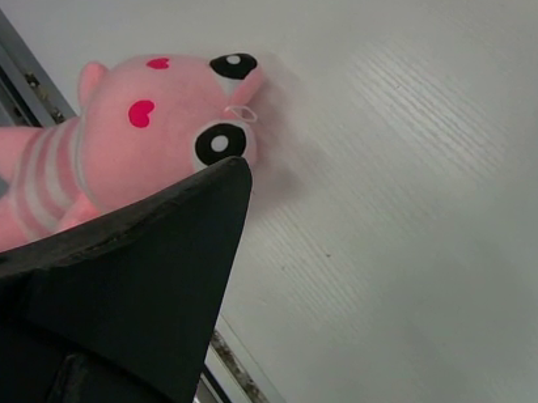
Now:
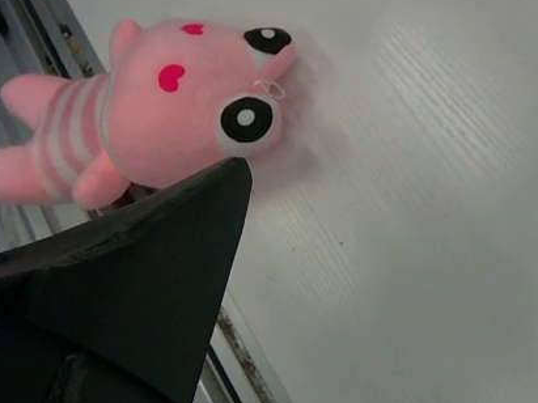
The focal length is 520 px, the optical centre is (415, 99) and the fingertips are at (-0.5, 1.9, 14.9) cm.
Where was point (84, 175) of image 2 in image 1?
[65, 220]
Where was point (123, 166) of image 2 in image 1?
[103, 206]
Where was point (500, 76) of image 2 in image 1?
[466, 76]
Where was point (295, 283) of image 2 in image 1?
[288, 301]
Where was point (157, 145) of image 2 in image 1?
[134, 181]
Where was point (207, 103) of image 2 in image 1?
[180, 134]
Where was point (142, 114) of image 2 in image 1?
[116, 152]
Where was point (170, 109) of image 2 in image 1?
[144, 143]
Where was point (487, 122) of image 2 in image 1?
[458, 121]
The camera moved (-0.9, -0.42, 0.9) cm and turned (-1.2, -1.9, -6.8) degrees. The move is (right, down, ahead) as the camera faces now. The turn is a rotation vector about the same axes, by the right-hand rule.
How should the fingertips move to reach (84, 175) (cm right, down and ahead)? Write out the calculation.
In image 1: (65, 220)
Lens distortion: small
Without the rotation = (65, 220) rotated by (1.2, 1.9, 6.8) degrees = (80, 166)
Parallax in y = 166 − 175 = -9 px, too small to triangulate
Depth ≈ 30.8 cm
Right of the camera ≈ -19.9 cm
Down from the camera ≈ 4.6 cm
Offset = (right, down, depth) − fingertips = (-19.9, 4.6, 30.8) − (-0.5, 1.9, 14.9) = (-19.4, 2.7, 15.9) cm
Between the fingers? no
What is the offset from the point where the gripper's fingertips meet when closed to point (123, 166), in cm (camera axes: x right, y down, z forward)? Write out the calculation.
In image 1: (103, 206)
Lens distortion: small
Without the rotation = (103, 206) rotated by (1.2, 1.9, 6.8) degrees = (117, 157)
Parallax in y = 157 − 166 = -9 px, too small to triangulate
Depth ≈ 29.6 cm
Right of the camera ≈ -16.8 cm
Down from the camera ≈ 3.9 cm
Offset = (right, down, depth) − fingertips = (-16.8, 3.9, 29.6) − (-0.5, 1.9, 14.9) = (-16.3, 2.0, 14.7) cm
Between the fingers? no
